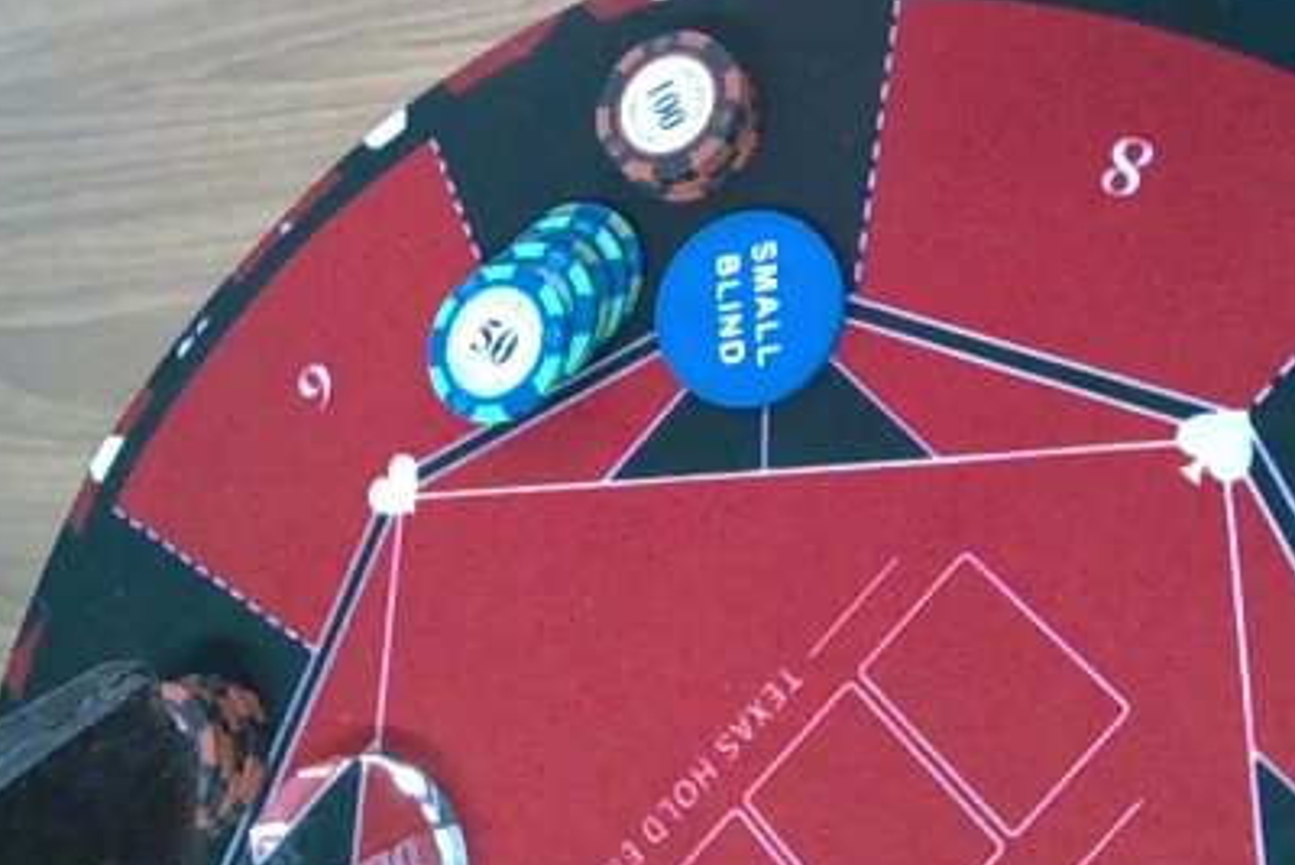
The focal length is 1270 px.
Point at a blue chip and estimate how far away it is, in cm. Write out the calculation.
Location: (752, 293)
Opposite edges: (679, 379), (821, 237)
Size in the image = sqrt((821 - 679)^2 + (379 - 237)^2) = 201 px
Real size ≈ 4.8 cm
Depth = focal length * real size / size in the image = 1270 * 4.8 / 201 = 30.3 cm
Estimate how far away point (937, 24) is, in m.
0.310
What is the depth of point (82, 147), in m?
0.423
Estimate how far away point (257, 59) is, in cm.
40.3
